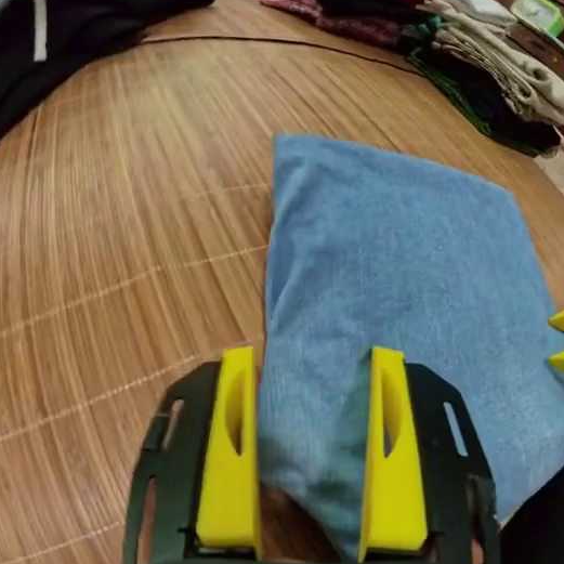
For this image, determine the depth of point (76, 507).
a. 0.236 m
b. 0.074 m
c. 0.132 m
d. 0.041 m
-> c. 0.132 m
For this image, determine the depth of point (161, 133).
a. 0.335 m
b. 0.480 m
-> a. 0.335 m
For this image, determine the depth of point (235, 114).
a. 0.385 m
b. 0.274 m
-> a. 0.385 m
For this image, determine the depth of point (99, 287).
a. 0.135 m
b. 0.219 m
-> b. 0.219 m
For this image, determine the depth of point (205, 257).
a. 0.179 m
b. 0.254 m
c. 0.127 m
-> b. 0.254 m
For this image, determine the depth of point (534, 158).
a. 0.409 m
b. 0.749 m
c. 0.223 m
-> b. 0.749 m
